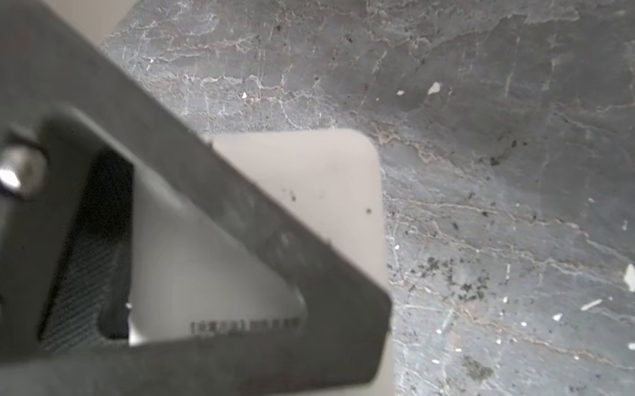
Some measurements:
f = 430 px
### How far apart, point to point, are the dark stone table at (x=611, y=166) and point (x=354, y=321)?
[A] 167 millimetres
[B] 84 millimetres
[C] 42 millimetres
A

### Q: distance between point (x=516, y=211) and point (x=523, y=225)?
6 millimetres.

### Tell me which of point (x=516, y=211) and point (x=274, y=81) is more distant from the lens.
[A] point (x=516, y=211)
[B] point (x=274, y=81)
B

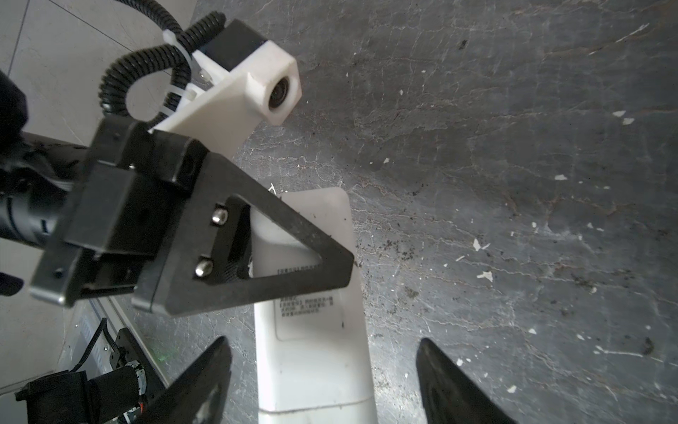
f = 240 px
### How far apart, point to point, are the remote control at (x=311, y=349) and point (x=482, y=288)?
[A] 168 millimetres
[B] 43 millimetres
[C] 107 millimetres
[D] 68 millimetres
A

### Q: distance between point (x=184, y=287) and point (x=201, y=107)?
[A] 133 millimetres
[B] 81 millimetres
B

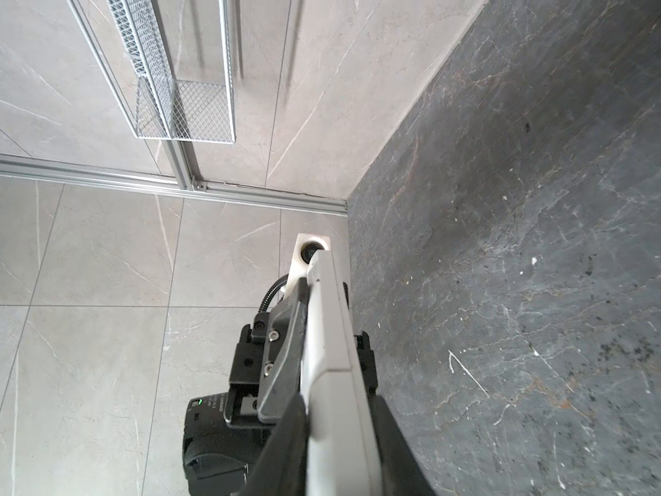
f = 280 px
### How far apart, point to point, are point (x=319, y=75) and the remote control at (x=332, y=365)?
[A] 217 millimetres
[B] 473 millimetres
B

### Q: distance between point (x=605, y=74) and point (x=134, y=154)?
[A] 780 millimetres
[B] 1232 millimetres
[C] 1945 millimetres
A

